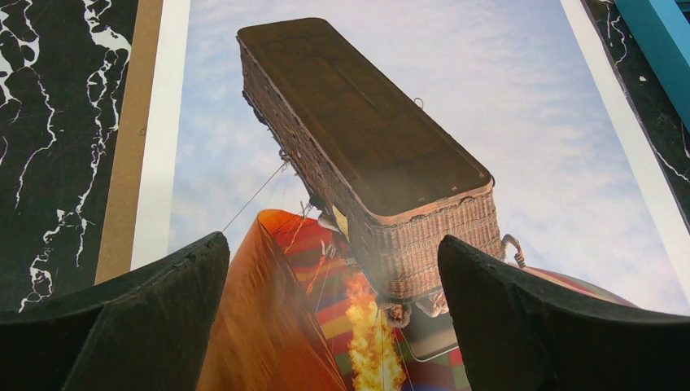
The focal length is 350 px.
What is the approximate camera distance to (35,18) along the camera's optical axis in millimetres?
226

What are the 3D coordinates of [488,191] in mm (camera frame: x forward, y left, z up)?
(199, -85, 4)

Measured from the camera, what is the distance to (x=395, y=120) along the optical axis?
212mm

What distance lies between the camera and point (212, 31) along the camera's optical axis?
229 mm

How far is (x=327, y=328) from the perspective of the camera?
0.166 meters

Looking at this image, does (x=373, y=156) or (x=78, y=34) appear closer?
(x=373, y=156)

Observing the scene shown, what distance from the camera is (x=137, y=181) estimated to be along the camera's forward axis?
187mm

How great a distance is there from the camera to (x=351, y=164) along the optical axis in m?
0.199

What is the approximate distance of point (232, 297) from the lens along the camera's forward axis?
0.169 meters

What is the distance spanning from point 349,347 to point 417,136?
0.402ft

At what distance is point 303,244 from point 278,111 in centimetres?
8.2

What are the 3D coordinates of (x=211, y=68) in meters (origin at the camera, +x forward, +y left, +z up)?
(0.217, 0.079, 0.081)

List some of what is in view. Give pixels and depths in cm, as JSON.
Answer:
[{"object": "brown backing board", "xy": [123, 163], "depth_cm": 19.0}]

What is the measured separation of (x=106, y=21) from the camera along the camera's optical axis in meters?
0.229

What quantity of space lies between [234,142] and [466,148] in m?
0.135

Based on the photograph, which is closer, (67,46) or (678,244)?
(678,244)

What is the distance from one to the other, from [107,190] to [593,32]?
0.338m

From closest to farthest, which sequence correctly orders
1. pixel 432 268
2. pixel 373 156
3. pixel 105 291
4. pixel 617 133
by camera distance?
pixel 105 291 → pixel 432 268 → pixel 373 156 → pixel 617 133
